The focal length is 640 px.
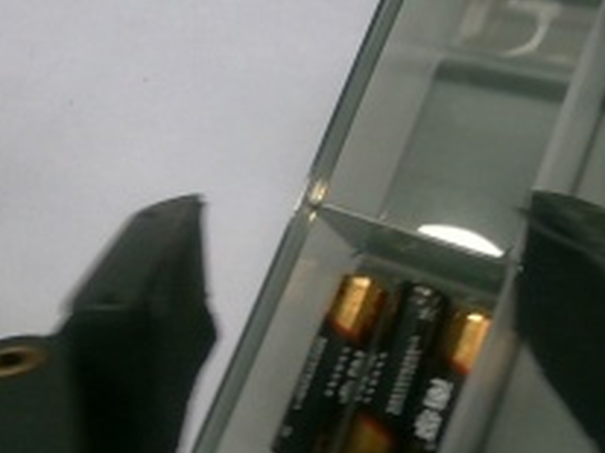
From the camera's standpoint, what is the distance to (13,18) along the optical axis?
27.4cm

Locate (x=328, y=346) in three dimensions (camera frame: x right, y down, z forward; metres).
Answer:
(0.007, 0.030, 0.157)

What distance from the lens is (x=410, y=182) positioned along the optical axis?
17.7cm

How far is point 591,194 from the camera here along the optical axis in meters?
0.16

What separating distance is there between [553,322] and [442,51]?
11.8cm

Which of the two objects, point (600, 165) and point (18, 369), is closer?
point (18, 369)

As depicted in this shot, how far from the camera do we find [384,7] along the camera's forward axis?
0.501 ft

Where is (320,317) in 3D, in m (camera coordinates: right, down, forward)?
(0.005, 0.023, 0.159)

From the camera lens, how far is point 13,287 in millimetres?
225

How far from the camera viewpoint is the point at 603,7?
126mm

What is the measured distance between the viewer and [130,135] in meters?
0.23

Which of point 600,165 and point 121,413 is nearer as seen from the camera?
point 121,413

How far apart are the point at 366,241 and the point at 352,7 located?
0.09 m

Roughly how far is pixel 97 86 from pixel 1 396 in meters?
0.19

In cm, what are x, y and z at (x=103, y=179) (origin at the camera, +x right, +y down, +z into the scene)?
(-6.9, -1.6, 22.4)

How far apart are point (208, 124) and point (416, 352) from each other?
0.11m

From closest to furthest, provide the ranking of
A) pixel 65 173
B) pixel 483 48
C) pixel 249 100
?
1. pixel 483 48
2. pixel 249 100
3. pixel 65 173

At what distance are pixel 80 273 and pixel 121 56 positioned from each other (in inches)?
3.27

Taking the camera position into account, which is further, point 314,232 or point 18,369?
point 314,232

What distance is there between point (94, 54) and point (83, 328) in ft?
0.65

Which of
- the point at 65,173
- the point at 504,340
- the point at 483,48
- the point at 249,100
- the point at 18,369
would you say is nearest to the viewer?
the point at 18,369

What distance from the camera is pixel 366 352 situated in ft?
0.52

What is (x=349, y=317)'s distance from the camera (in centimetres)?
15.8
